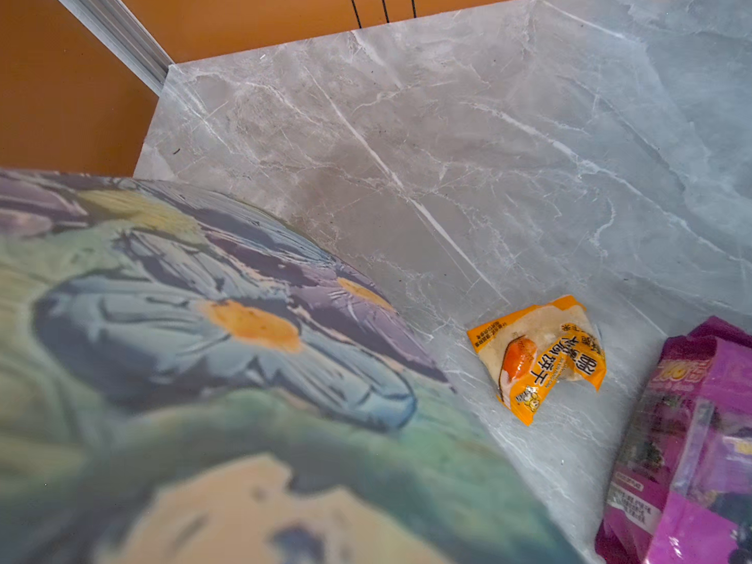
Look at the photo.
(1) The magenta pouch: lateral and vertical shift needed to align the TCP? Tell me briefly.
Solution: About 18.7 cm right and 8.8 cm down.
(2) Find the left/right offset of the small orange packet relative to the tips of the gripper. Answer in a sentence.
Solution: I'd say 12.4 cm right.
(3) Tell me the along-axis distance from the gripper's tips to the magenta pouch. Tell me briefly.
Solution: About 4.6 cm, forward only.
